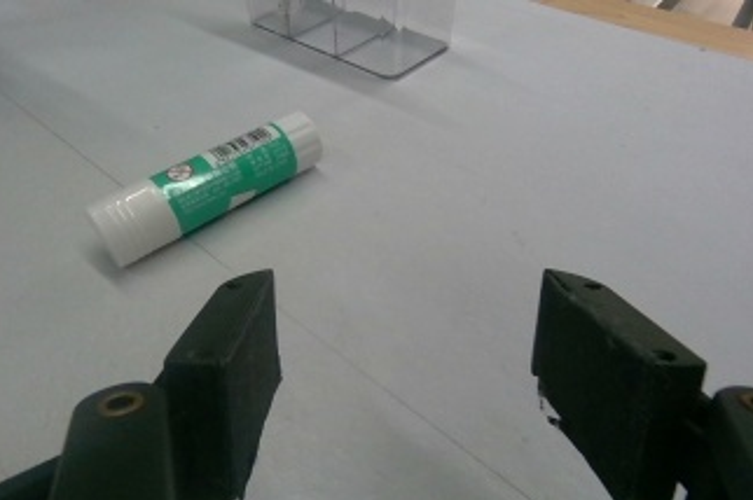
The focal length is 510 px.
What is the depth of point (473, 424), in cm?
15.1
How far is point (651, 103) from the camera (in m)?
0.26
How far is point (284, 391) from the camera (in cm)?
16.0
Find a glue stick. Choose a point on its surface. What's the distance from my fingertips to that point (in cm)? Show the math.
Where the fingertips would meet: pixel (401, 318), depth ~ 11.2 cm
Glue stick: pixel (171, 204), depth ~ 18.9 cm
Forward = object depth - fingertip depth = 18.9 - 11.2 = 7.7 cm
Right of the fingertips ~ -7.9 cm
Down from the fingertips ~ -3.7 cm
Distance = sqrt(forward**2 + right**2 + down**2) = sqrt(7.7**2 + (-7.9)**2 + (-3.7)**2) = 11.6 cm
